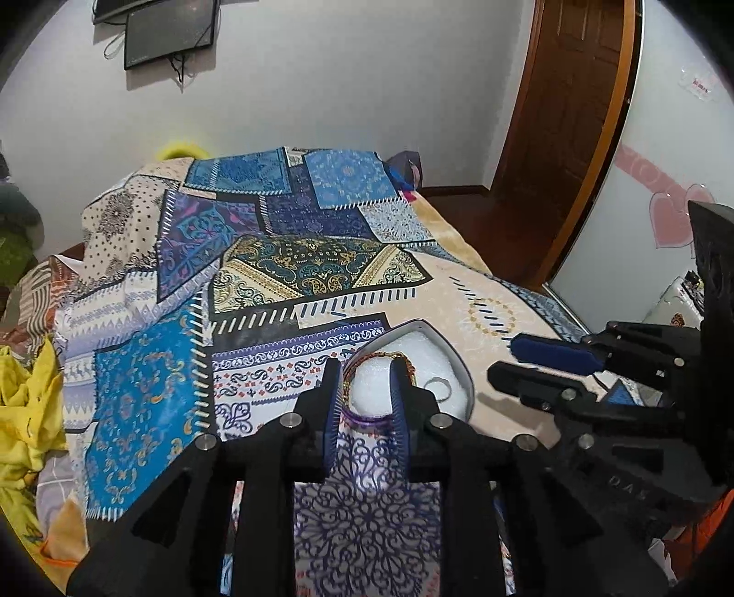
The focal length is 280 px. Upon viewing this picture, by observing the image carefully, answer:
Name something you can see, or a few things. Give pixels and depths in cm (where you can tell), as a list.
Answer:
- wooden door (569, 138): 120.9 cm
- bracelet (402, 356)

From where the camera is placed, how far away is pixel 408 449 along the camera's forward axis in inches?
2.73

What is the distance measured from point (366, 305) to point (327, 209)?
0.372 m

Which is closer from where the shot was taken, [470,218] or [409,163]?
[409,163]

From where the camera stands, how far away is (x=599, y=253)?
33.51 inches

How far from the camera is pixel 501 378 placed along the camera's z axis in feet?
0.429

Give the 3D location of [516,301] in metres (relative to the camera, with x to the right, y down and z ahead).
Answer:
(0.174, 0.007, 0.297)

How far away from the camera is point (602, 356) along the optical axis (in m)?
0.111

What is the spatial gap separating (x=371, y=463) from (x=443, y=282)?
0.212 metres

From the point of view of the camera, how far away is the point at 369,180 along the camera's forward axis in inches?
25.28

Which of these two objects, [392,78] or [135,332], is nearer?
[135,332]

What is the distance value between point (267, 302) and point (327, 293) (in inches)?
2.39

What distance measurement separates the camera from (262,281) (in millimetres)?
274

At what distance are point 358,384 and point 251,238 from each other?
222 mm

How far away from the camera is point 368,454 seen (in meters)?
0.184

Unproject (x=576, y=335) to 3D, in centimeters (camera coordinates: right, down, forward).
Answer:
(24.9, 4.6, 26.7)

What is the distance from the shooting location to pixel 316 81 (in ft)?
3.341
